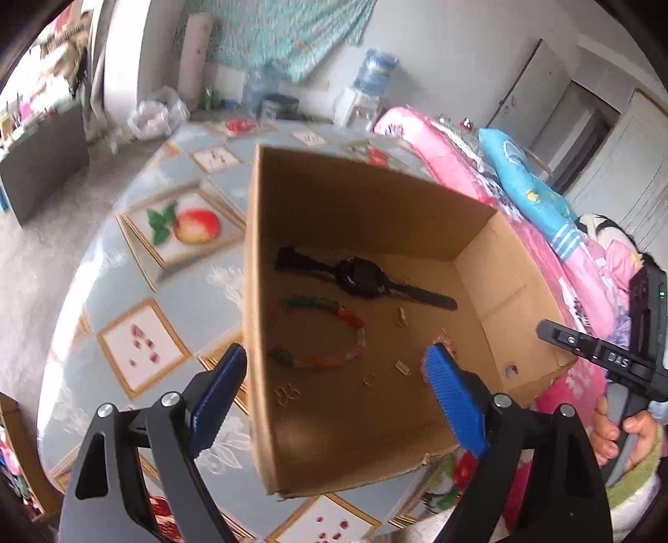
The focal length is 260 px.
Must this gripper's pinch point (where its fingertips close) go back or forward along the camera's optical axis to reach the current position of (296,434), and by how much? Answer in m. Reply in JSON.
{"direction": "forward", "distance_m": 0.035}

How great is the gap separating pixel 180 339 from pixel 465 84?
255.3cm

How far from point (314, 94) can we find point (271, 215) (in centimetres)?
200.4

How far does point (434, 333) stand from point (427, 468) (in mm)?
147

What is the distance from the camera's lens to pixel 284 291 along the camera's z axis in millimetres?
236

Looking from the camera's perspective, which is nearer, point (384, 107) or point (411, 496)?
point (411, 496)

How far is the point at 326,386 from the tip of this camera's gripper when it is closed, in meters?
0.085

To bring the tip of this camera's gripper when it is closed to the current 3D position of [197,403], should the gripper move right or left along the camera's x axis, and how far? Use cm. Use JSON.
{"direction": "left", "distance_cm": 4.2}

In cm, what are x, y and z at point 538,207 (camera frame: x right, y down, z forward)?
(60.5, -21.8, 55.9)

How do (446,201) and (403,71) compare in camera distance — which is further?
(403,71)

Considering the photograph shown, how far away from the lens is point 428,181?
0.233 m

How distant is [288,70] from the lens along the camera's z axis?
4.626 feet

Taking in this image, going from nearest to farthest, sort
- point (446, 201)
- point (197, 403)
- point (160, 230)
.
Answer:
1. point (197, 403)
2. point (160, 230)
3. point (446, 201)

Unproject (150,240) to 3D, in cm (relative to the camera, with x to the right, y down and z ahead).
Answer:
(-18.8, -4.2, 21.2)

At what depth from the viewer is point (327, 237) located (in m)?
0.273

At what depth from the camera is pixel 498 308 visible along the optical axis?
27.4cm

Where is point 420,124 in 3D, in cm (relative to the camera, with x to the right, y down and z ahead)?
(27.9, -50.8, 68.7)

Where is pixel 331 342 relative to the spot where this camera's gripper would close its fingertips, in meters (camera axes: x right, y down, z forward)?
(-0.002, 0.019, 0.092)

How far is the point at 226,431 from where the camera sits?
0.150 metres

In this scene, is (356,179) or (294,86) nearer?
(356,179)

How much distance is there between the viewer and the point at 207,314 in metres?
0.197

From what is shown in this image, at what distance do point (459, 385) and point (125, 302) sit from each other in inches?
9.68

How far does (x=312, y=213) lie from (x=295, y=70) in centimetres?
192.6

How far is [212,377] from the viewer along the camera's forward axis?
0.078 meters

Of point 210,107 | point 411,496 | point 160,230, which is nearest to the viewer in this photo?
point 411,496

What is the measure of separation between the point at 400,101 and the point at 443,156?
1.634 m

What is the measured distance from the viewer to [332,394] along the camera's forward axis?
7.66 inches
